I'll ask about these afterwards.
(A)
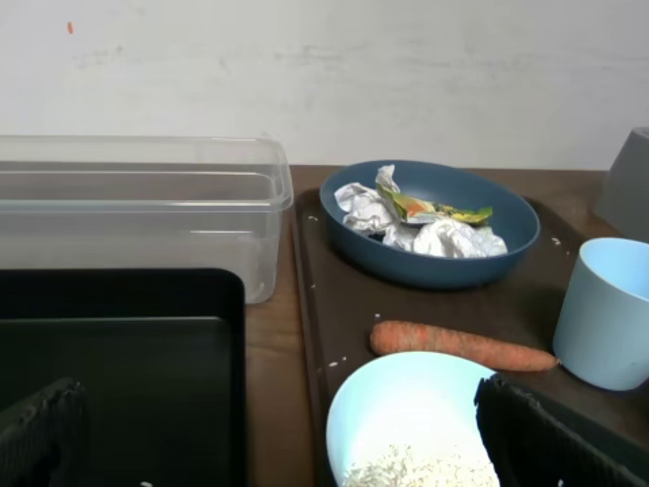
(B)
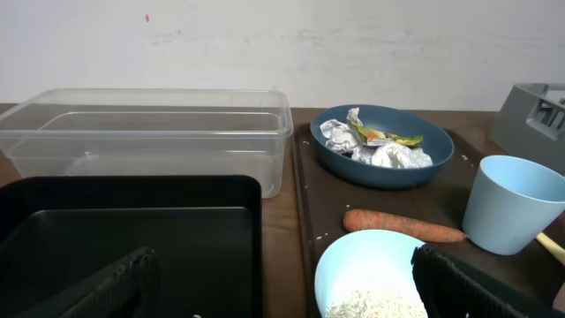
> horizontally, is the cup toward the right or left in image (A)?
Right.
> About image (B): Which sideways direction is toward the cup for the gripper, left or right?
Right.
